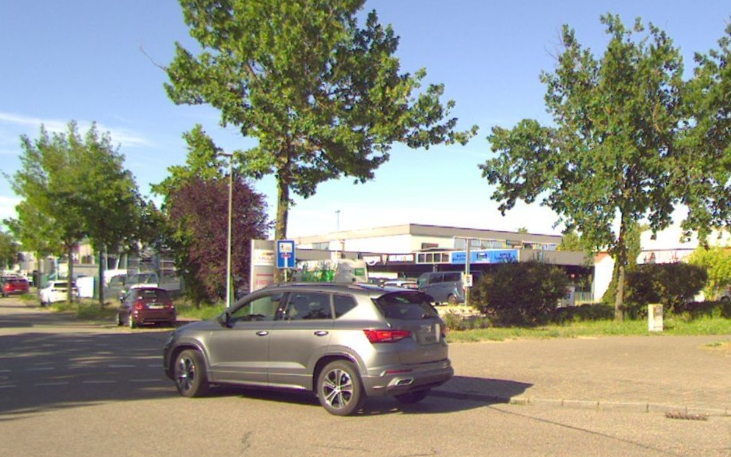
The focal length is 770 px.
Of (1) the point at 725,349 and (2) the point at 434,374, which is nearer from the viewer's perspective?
(2) the point at 434,374

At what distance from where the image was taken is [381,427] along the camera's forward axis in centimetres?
835

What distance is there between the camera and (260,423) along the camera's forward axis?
8523 millimetres

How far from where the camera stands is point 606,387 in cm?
1113

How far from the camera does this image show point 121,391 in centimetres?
1088

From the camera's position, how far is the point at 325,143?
69.0 feet

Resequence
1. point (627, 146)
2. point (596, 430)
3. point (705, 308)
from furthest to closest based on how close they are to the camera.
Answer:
point (705, 308), point (627, 146), point (596, 430)

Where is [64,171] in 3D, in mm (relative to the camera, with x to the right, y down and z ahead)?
(-14600, -2582, 39746)

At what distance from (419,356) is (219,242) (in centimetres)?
2530

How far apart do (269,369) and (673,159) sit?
17690 millimetres

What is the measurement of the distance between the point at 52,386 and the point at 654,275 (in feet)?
69.2

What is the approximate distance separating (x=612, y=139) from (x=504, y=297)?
19.3 ft

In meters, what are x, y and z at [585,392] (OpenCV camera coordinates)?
(3.18, 2.27, 10.68)

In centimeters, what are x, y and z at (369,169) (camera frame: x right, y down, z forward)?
(15, -157, 2156)

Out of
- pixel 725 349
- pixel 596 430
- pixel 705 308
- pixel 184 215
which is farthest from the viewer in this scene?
pixel 184 215

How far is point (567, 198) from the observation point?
88.4 feet

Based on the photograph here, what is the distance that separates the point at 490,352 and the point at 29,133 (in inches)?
1488

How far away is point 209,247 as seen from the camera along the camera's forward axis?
108ft

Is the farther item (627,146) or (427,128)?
(627,146)

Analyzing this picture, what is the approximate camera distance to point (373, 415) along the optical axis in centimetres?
887

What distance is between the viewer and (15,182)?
151 feet

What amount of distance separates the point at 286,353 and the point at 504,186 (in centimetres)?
1704

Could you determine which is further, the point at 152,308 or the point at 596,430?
the point at 152,308
